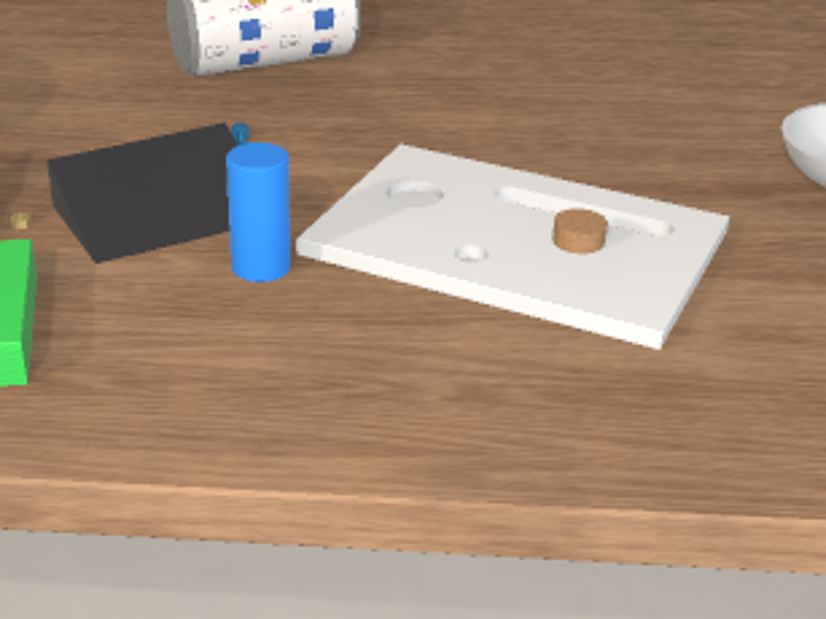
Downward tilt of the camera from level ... 32°
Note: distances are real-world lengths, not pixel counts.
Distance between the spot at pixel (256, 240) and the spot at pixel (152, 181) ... 103mm
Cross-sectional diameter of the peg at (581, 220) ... 28mm
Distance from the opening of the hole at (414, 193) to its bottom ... 6mm
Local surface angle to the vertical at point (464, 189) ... 90°
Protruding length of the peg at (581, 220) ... 12mm
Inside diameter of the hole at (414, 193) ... 32mm
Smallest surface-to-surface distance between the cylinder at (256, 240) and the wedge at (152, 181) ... 28mm
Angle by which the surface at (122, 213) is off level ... 21°
